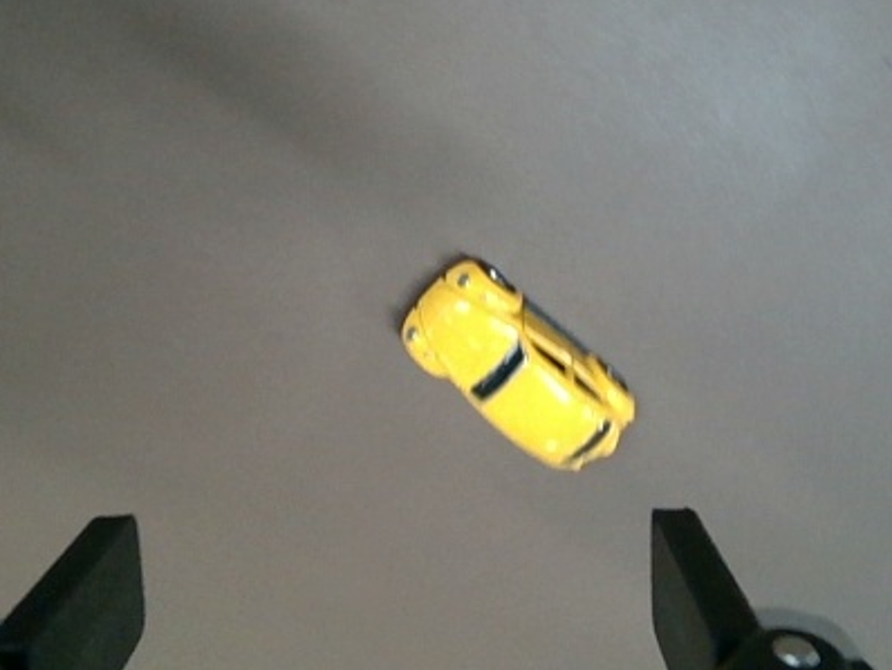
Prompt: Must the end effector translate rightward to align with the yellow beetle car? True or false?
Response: true

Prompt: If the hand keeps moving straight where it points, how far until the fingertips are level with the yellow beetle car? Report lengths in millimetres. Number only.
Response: 174

